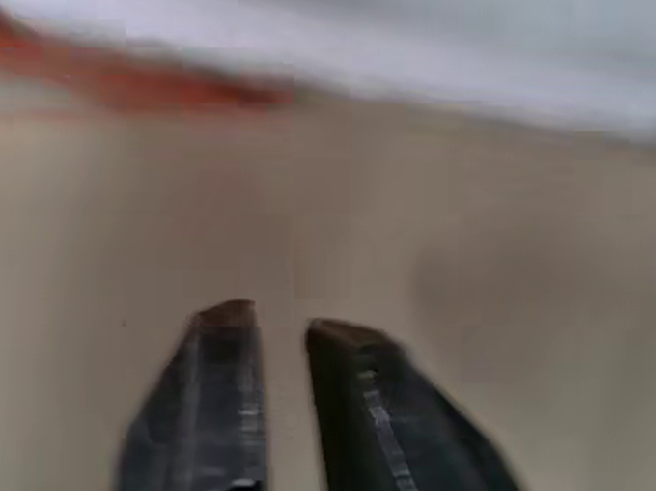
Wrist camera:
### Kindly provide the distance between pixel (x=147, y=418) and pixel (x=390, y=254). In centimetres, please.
6.8 centimetres.

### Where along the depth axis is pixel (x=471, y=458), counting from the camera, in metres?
0.070 metres.

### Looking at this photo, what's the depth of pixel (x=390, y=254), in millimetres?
128 millimetres.

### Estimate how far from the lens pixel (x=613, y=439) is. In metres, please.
0.117 metres.

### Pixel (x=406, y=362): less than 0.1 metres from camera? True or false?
True.

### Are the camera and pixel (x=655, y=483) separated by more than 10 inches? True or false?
False.

